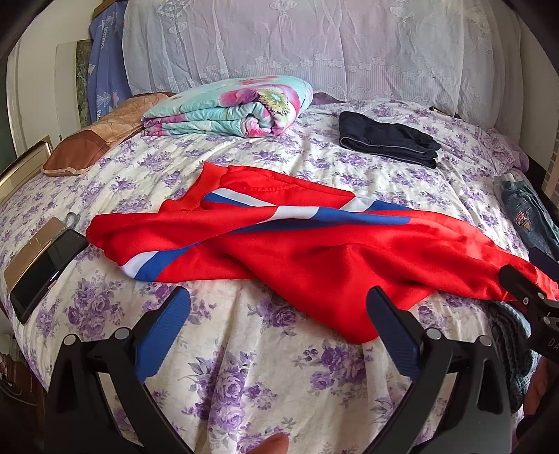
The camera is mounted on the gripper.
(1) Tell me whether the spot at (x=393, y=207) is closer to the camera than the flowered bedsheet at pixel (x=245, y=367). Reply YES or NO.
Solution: NO.
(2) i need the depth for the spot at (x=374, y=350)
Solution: Approx. 0.136 m.
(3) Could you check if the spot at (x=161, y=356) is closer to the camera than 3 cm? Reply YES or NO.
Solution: NO.
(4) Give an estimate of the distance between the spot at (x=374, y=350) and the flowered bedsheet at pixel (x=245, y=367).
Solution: Approx. 0.099 m.
